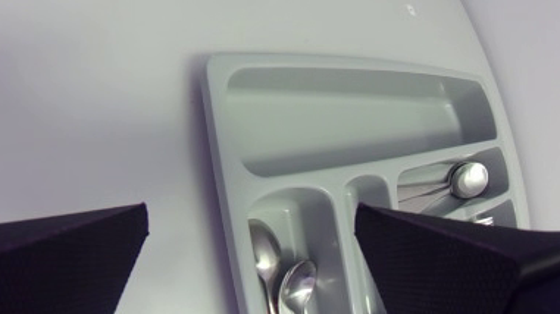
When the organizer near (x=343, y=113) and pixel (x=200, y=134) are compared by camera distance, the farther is the organizer near (x=343, y=113).
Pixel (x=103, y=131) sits 18.5 centimetres from the camera.
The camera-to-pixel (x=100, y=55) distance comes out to 19.3 centimetres.
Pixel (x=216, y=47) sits 24.2 centimetres from the camera.
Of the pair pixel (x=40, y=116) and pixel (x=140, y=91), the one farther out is pixel (x=140, y=91).
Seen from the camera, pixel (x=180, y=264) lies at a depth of 19.1 centimetres.
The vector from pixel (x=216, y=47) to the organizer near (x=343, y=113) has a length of 12.3 centimetres.
